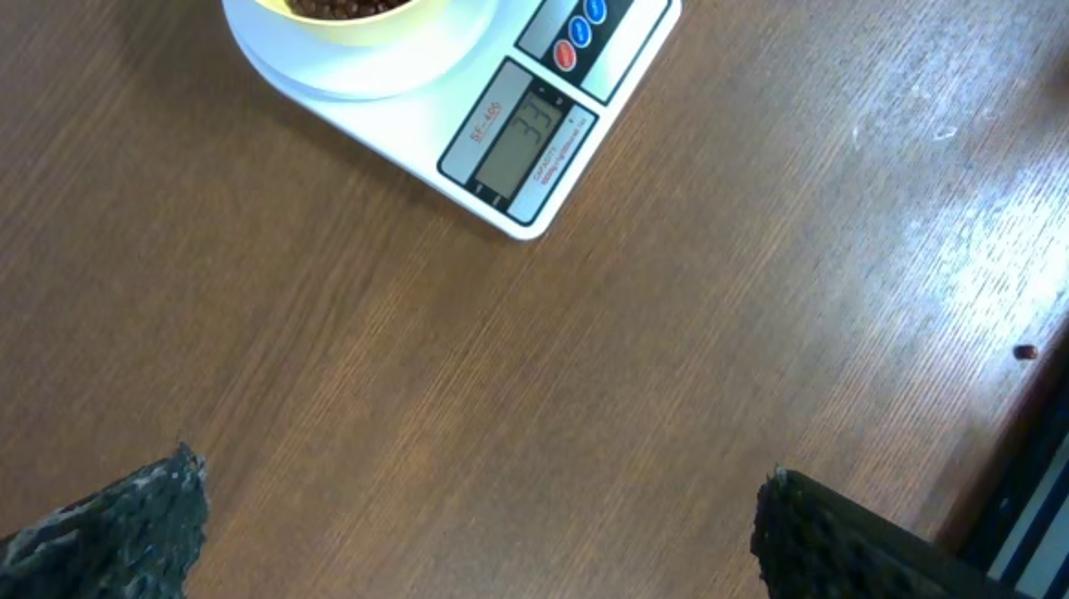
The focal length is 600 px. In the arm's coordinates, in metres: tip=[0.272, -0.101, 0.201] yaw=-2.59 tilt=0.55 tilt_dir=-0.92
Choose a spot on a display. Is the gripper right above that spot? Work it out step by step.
Display: at (536, 119)
Going straight down, the gripper lands at: (514, 391)
Offset right in the image: about 0.011 m
Offset up in the image: about 0.136 m
Image right, in the arm's axes = (cos(yaw), sin(yaw)) = (cos(-2.59), sin(-2.59)) = (-0.852, -0.524)
Image up, in the arm's axes = (-sin(yaw), cos(yaw)) = (0.524, -0.852)
Move = offset right * image right + offset up * image up = 0.011 * (-0.852, -0.524) + 0.136 * (0.524, -0.852) = (0.062, -0.122) m
Target = tip + move = (0.272, -0.101) + (0.062, -0.122) = (0.334, -0.223) m
Length of the move = sqrt(0.062^2 + (-0.122)^2) = 0.137 m
Lined up (within 0.02 m)? 0.137 >= 0.02, so no
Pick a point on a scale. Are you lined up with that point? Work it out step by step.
Scale: at (483, 101)
Going straight down, the gripper lands at: (514, 391)
Offset right in the image: about -0.015 m
Offset up in the image: about 0.143 m
Image right, in the arm's axes = (cos(yaw), sin(yaw)) = (cos(-2.59), sin(-2.59)) = (-0.852, -0.524)
Image up, in the arm's axes = (-sin(yaw), cos(yaw)) = (0.524, -0.852)
Move = offset right * image right + offset up * image up = -0.015 * (-0.852, -0.524) + 0.143 * (0.524, -0.852) = (0.088, -0.114) m
Target = tip + move = (0.272, -0.101) + (0.088, -0.114) = (0.360, -0.215) m
Length of the move = sqrt(0.088^2 + (-0.114)^2) = 0.144 m
Lined up (within 0.02 m)? 0.144 >= 0.02, so no
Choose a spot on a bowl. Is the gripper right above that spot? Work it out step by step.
Bowl: at (373, 30)
Going straight down, the gripper lands at: (514, 391)
Offset right in the image: about -0.058 m
Offset up in the image: about 0.154 m
Image right, in the arm's axes = (cos(yaw), sin(yaw)) = (cos(-2.59), sin(-2.59)) = (-0.852, -0.524)
Image up, in the arm's axes = (-sin(yaw), cos(yaw)) = (0.524, -0.852)
Move = offset right * image right + offset up * image up = -0.058 * (-0.852, -0.524) + 0.154 * (0.524, -0.852) = (0.130, -0.101) m
Target = tip + move = (0.272, -0.101) + (0.130, -0.101) = (0.402, -0.202) m
Length of the move = sqrt(0.130^2 + (-0.101)^2) = 0.165 m
Lined up (within 0.02 m)? 0.165 >= 0.02, so no
